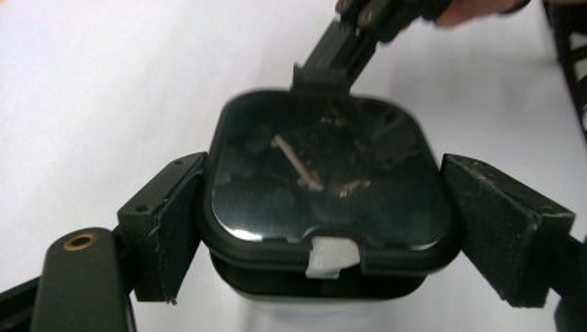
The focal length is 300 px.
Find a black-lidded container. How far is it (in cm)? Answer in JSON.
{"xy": [327, 217], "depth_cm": 8.0}
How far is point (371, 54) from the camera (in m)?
0.148
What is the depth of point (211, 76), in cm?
23.7
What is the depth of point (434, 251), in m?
0.078
